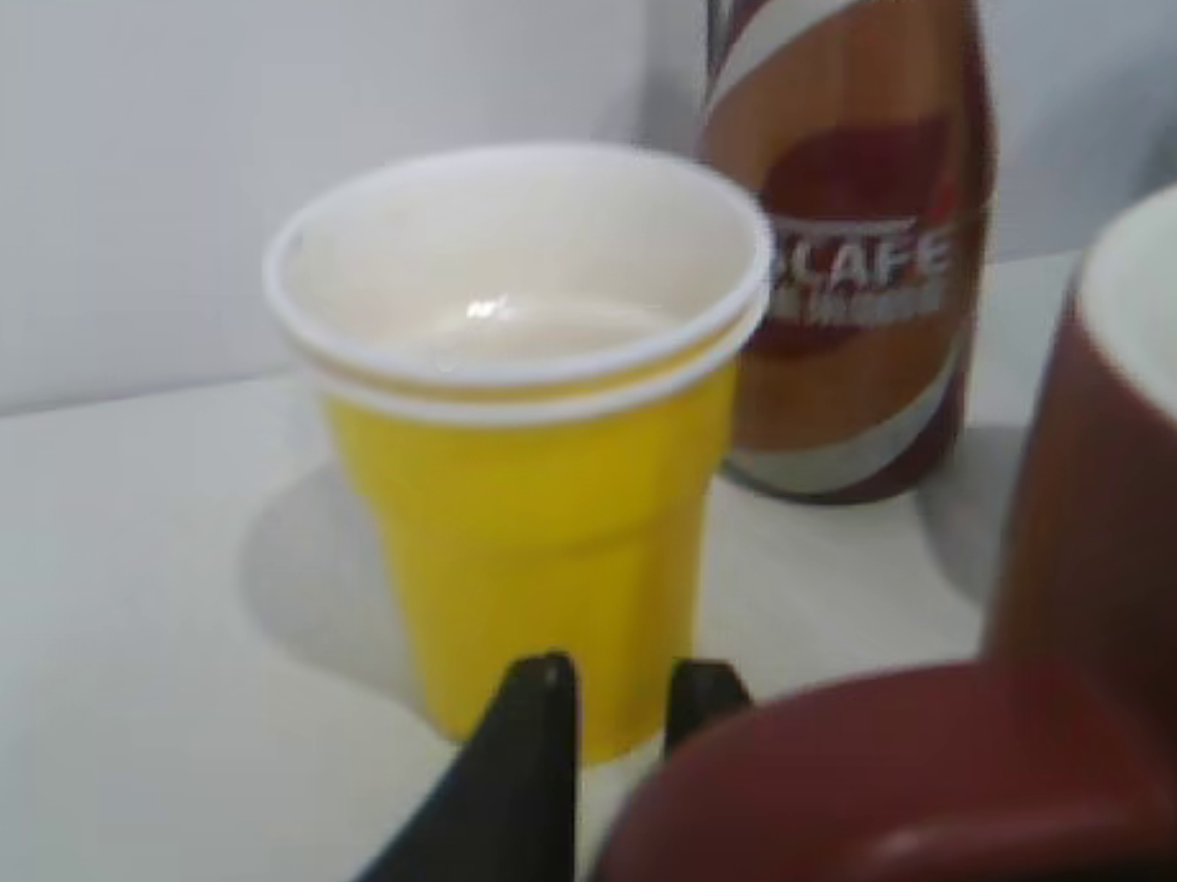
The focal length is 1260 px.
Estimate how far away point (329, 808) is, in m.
0.20
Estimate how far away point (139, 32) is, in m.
0.26
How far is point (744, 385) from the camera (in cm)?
24.9
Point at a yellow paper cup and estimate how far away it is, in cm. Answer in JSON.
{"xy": [526, 429], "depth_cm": 15.6}
